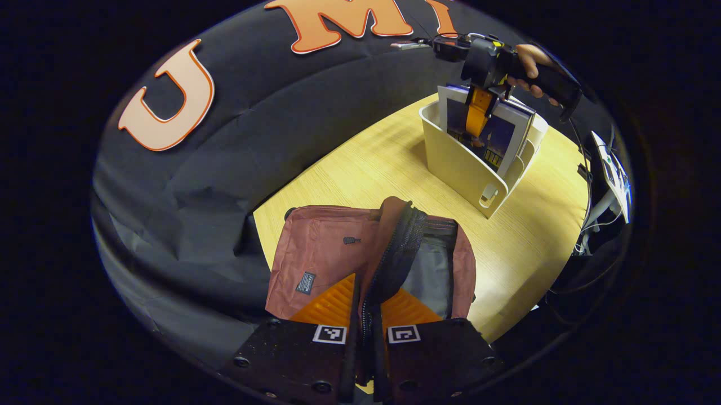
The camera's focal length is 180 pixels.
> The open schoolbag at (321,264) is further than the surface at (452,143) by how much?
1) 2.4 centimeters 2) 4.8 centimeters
2
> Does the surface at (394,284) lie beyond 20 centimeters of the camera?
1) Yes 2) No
2
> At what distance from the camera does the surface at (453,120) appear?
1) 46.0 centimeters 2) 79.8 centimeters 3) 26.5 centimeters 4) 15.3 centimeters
3
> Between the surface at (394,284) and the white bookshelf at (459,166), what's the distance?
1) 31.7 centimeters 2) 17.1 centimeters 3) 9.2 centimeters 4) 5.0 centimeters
1
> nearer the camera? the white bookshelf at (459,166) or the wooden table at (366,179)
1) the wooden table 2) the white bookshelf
2
